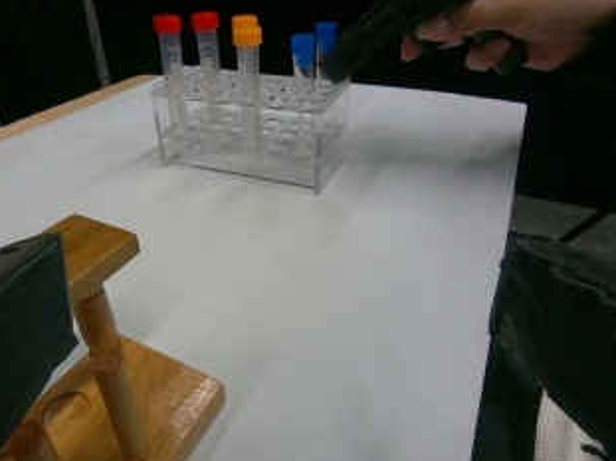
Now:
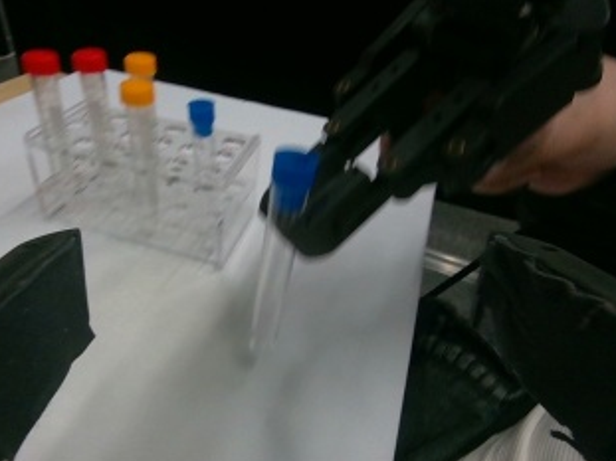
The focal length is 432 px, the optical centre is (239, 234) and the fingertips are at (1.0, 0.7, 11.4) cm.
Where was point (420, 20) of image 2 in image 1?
out of view
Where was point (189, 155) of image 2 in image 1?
[289, 93]
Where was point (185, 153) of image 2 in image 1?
[285, 93]
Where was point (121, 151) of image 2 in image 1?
[229, 95]
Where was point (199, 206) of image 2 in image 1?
[299, 134]
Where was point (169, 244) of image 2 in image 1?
[272, 173]
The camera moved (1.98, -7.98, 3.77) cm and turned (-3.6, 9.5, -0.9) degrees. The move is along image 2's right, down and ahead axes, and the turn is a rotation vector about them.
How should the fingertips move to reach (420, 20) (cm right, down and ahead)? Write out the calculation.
Match in image 1: out of view, so can't triangulate
Depth ≈ 17.6 cm
Right of the camera = (x − centre x) × depth / focal length = (420 − 239) × 17.6 / 432 = 7.4 cm
Down from the camera = (y − centre y) × depth / focal length = (20 − 234) × 17.6 / 432 = -8.7 cm
Offset = (right, down, depth) − fingertips = (7.4, -8.7, 17.6) − (1.0, 0.7, 11.4) = (6.4, -9.4, 6.2) cm
Between the fingers? no
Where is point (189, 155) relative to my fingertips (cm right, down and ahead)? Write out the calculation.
Match in image 1: (289, 93)
Lens distortion: small
With the camera's turn undone = (289, 93) rotated by (3.6, -9.5, 0.9) degrees = (220, 63)
Disparity in y = 63 − 155 = -92 px
Pixels from centre = 63 − 234 = -171 px
Depth = (focal length × move down − pixels from centre × move ahead) / disparity = (432 × (-7.98) − (-171) × 3.77) / (-92) = (-3447.36 − (-644.67)) / (-92) = -2802.69 / (-92) = 30.5 cm
Right of the camera = (x − centre x) × depth / focal length = (189 − 239) × 30.5 / 432 = -3.5 cm
Down from the camera = (y − centre y) × depth / focal length = (155 − 234) × 30.5 / 432 = -5.6 cm
Offset = (right, down, depth) − fingertips = (-3.5, -5.6, 30.5) − (1.0, 0.7, 11.4) = (-4.5, -6.3, 19.1) cm
Between the fingers? no
